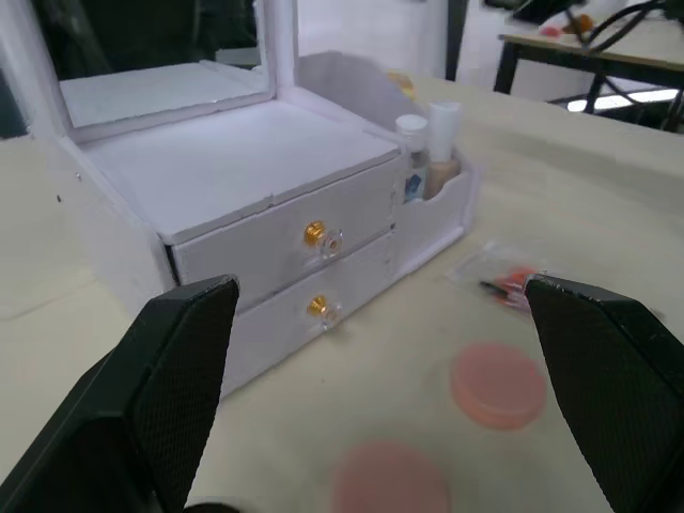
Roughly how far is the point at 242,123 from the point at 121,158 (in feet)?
0.271

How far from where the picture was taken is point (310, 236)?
22.9cm

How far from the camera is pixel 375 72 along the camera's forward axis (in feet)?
1.275

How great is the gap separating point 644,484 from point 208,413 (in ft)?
0.241

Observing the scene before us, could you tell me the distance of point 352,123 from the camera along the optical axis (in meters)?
0.284

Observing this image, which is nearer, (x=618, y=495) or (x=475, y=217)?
(x=618, y=495)

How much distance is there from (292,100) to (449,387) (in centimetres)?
23.2

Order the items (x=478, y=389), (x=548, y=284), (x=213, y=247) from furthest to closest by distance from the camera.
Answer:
(x=478, y=389) → (x=213, y=247) → (x=548, y=284)

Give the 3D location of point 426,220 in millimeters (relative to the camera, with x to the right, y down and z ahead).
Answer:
(67, -27, 336)

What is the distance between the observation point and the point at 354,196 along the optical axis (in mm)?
246

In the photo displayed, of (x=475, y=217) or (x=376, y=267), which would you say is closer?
(x=376, y=267)

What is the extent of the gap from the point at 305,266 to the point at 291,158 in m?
0.063

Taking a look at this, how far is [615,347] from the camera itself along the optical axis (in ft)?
0.225

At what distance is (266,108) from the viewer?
0.309 metres

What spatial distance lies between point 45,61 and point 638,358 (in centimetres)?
27.2

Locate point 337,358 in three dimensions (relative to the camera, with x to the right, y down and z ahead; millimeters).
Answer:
(-4, 68, 273)

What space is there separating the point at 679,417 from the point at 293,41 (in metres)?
0.310

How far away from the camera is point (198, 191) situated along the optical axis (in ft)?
0.674

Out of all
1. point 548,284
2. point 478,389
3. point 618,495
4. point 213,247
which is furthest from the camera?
point 478,389

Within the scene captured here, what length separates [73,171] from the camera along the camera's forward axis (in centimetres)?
22.6

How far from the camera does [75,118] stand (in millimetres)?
255

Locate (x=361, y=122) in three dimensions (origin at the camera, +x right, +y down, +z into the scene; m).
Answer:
(0.013, -0.089, 0.281)

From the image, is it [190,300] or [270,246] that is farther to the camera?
[270,246]
